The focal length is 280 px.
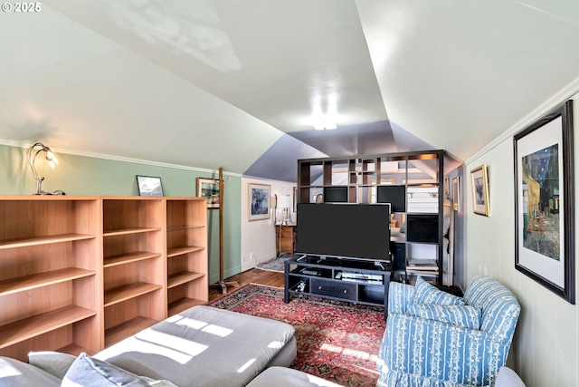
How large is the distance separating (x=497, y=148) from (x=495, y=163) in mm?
133

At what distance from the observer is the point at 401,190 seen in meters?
3.70

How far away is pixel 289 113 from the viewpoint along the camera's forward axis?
3.29 m

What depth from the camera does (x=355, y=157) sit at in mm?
3857

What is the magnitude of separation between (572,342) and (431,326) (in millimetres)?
637

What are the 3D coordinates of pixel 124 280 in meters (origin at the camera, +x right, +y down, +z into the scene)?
(-1.93, 1.02, 3.22)

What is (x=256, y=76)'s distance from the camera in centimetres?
227

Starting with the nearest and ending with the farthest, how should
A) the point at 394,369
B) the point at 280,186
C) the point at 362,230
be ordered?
1. the point at 394,369
2. the point at 362,230
3. the point at 280,186

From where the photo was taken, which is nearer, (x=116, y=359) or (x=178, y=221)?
(x=116, y=359)

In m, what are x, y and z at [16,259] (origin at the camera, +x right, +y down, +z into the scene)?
(-2.30, 0.56, 2.33)

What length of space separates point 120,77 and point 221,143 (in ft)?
6.16

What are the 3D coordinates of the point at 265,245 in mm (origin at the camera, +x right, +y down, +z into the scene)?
(-554, 1191, 6363)

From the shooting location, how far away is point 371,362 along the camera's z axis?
7.99 ft

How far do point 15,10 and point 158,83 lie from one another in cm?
99

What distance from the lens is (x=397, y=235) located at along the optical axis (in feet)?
14.4

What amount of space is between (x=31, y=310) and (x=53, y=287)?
0.23m

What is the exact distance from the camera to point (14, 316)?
231 centimetres

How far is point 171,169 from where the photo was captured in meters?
3.96

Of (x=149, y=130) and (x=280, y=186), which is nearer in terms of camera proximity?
(x=149, y=130)

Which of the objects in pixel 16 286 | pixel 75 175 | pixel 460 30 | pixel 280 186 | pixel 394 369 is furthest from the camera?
pixel 280 186

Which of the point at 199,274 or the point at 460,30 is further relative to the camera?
the point at 199,274

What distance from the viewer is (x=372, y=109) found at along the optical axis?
3.07 metres

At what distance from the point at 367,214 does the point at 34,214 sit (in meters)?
3.48
